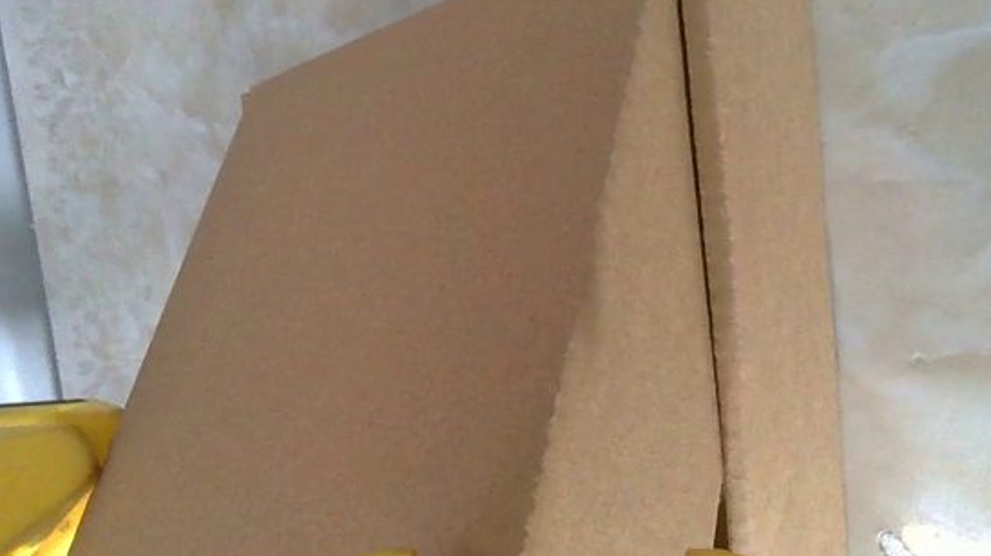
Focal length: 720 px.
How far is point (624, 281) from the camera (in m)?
0.103
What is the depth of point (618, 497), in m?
0.101
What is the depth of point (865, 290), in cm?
15.7
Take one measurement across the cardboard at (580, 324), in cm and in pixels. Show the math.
Actual size: about 16.7 cm
Edges: (162, 324), (830, 324)
Apparent size = 830 - 162 = 668 px
